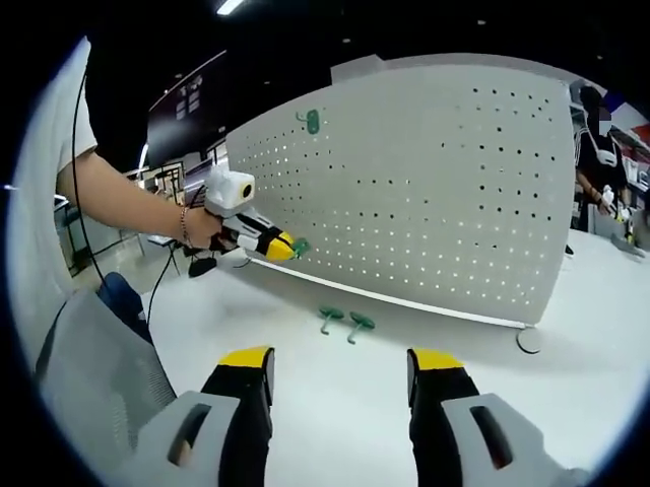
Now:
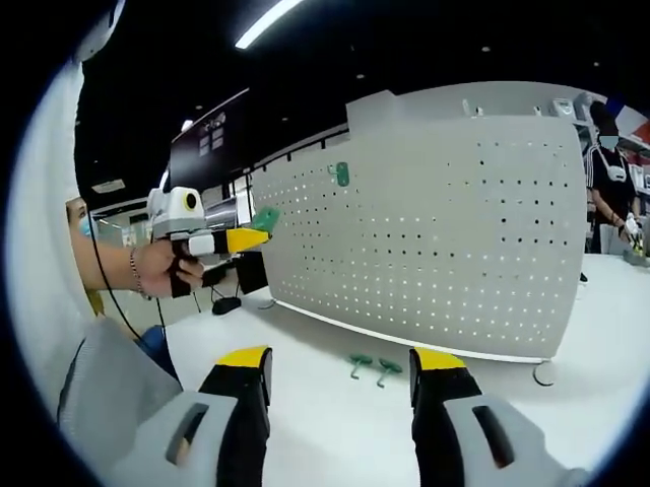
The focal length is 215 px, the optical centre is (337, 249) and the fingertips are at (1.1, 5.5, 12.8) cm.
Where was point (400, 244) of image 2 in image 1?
[376, 203]
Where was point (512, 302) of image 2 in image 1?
[492, 258]
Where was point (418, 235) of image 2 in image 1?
[394, 196]
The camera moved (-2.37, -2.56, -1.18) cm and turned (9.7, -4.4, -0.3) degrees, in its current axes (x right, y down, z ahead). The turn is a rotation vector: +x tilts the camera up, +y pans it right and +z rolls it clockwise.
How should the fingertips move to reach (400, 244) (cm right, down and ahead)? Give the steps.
Same point in image 1: (376, 203)
Lens distortion: small
Without the rotation = (376, 203) rotated by (-9.7, 4.4, 0.3) degrees = (392, 240)
Shift in x = 392 - 400 = -8 px, too small to triangulate
Depth ≈ 33.0 cm
Right of the camera ≈ 10.0 cm
Down from the camera ≈ -0.8 cm
From the fingertips = (right, down, depth) - fingertips = (10.0, -0.8, 33.0) - (1.1, 5.5, 12.8) = (8.9, -6.3, 20.2) cm
Between the fingers? no
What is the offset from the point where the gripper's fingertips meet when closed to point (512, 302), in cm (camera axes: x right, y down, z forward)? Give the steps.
Same point in image 1: (492, 258)
Lens distortion: too large to triangulate
Depth ≈ 23.0 cm
Right of the camera ≈ 25.6 cm
Down from the camera ≈ 7.8 cm
From the fingertips = (right, down, depth) - fingertips = (25.6, 7.8, 23.0) - (1.1, 5.5, 12.8) = (24.5, 2.3, 10.2) cm
Between the fingers? no
